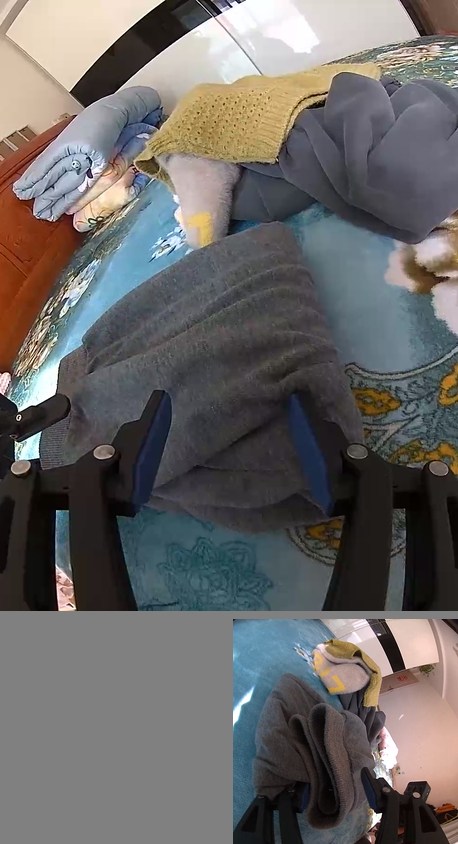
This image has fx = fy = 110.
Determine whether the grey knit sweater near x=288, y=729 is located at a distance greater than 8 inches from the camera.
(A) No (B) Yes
A
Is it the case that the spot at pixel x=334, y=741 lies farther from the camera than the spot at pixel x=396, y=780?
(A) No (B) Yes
A
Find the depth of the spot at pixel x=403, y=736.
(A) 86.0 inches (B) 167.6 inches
A
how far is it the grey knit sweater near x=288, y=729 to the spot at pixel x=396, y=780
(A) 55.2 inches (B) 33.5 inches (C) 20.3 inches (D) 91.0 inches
D
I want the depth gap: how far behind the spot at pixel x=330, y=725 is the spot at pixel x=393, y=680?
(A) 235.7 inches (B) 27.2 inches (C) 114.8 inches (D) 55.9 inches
C
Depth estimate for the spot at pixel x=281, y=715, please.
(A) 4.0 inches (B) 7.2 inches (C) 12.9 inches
A
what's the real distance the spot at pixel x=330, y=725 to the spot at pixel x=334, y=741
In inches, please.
0.6 inches
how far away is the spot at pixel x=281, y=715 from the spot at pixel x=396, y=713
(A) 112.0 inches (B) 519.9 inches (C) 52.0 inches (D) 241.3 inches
A
